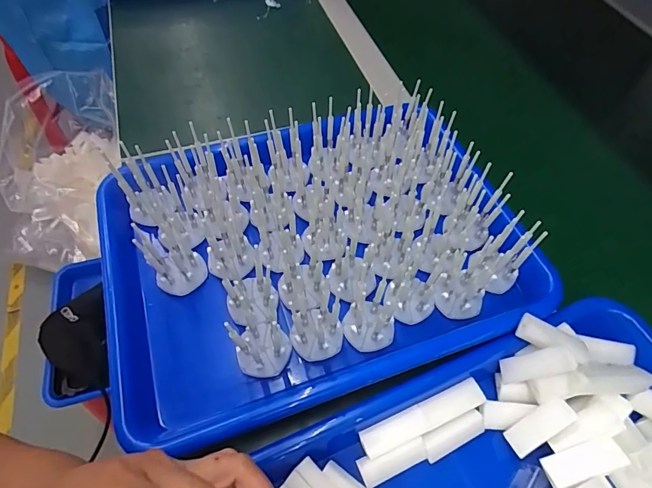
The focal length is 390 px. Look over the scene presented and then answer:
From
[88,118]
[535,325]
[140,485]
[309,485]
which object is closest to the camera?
[140,485]

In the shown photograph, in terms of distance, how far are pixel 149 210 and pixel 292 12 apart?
430mm

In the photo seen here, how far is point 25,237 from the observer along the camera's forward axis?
1020 mm

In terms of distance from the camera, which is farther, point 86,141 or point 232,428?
point 86,141

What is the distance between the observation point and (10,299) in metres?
1.089

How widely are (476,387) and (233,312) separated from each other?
18.6 centimetres

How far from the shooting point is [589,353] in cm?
27.5

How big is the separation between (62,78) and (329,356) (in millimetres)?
896

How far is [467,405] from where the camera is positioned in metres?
0.272

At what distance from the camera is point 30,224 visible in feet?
3.364

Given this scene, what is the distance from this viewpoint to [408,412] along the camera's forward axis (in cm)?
27.0

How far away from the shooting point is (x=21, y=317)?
106.9 centimetres

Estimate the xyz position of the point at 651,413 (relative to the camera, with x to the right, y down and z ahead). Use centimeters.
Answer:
(21.6, 11.3, 26.1)

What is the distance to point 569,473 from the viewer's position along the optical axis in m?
0.243

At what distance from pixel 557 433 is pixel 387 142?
0.886 ft

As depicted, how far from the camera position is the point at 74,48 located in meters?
0.863

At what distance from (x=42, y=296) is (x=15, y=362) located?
0.178 m

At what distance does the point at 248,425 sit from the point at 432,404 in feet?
0.410

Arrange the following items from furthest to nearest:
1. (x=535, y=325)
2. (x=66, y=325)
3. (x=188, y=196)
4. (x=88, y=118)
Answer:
(x=88, y=118) → (x=66, y=325) → (x=188, y=196) → (x=535, y=325)

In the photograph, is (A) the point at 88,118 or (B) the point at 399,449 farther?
(A) the point at 88,118

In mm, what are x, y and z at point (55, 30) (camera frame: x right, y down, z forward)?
(-571, -451, 832)

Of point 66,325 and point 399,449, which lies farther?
point 66,325

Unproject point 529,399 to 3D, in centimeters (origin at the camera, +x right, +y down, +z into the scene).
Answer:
(14.4, 11.0, 27.9)
